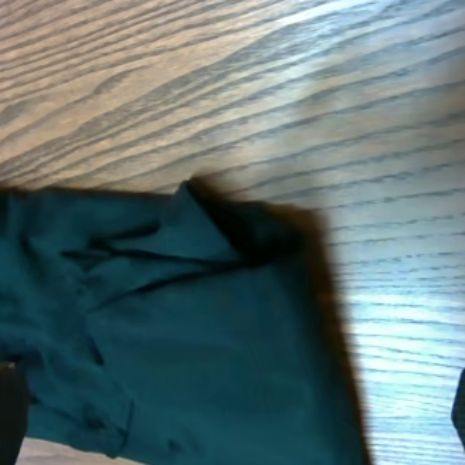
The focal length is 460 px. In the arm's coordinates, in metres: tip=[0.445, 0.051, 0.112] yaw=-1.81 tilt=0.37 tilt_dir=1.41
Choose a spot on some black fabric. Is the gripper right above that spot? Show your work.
Black fabric: at (139, 294)
Where the gripper would land: (345, 187)
Offset right in the image ~ -0.091 m
Offset up in the image ~ -0.061 m
Image right, in the arm's axes = (cos(yaw), sin(yaw)) = (cos(-1.81), sin(-1.81)) = (-0.237, -0.972)
Image up, in the arm's axes = (-sin(yaw), cos(yaw)) = (0.972, -0.237)
Move = offset right * image right + offset up * image up = -0.091 * (-0.237, -0.972) + (-0.061) * (0.972, -0.237) = (-0.038, 0.103) m
Goal = tip + move = (0.445, 0.051) + (-0.038, 0.103) = (0.407, 0.154) m
Distance to move = sqrt((-0.038)**2 + 0.103**2) = 0.110 m
Lined up (within 0.02 m)? 0.110 >= 0.02, so no
